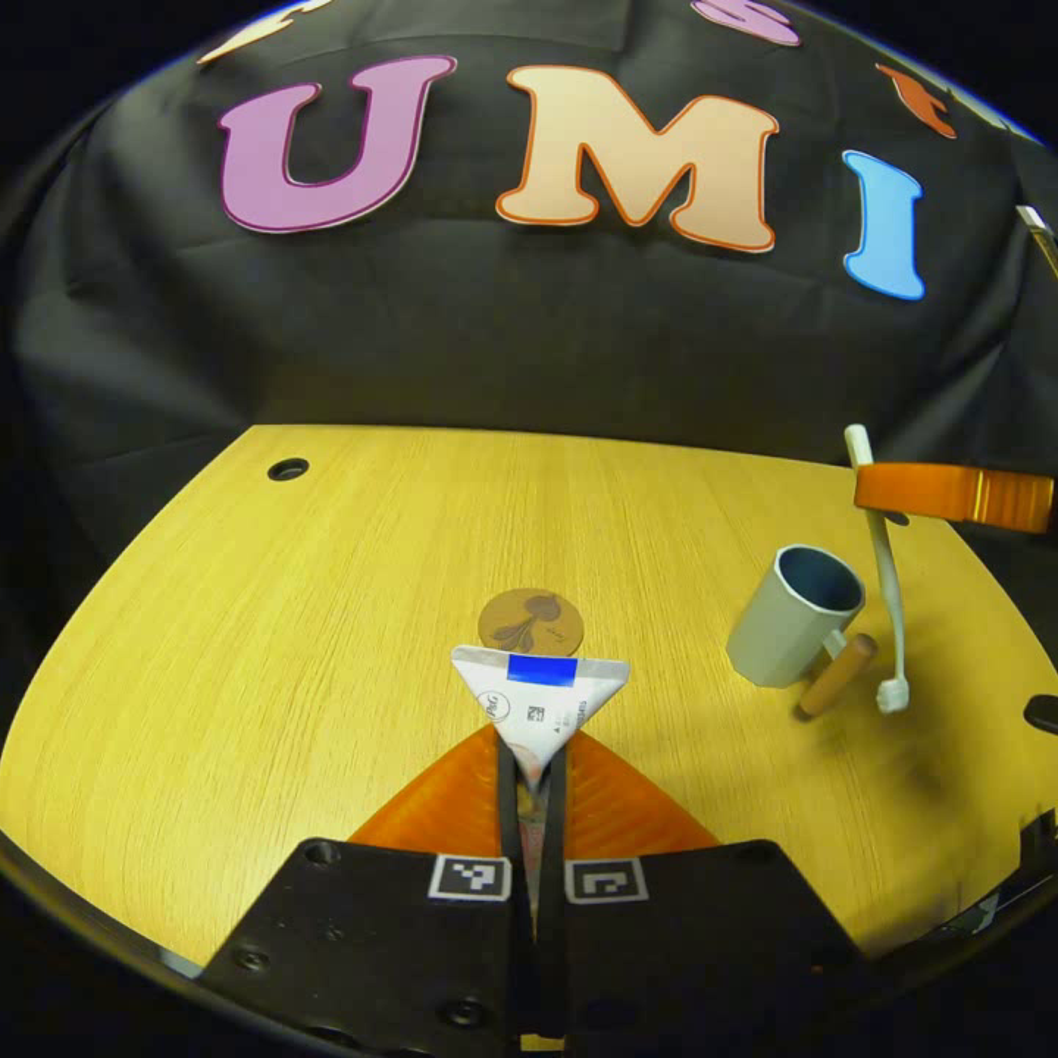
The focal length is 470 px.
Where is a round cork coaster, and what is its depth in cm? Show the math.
Pixel: (531, 622)
Endpoints: (480, 618), (582, 625)
Span in the image = √((582 - 480)² + (625 - 618)²) = 102 px
Real span ≈ 8.4 cm
Depth = focal length · real span / span in the image = 470 · 8.4 / 102 = 38.7 cm
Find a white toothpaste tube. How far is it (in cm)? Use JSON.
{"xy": [537, 692], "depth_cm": 12.8}
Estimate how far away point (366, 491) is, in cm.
50.9
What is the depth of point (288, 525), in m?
0.446
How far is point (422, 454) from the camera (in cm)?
58.6
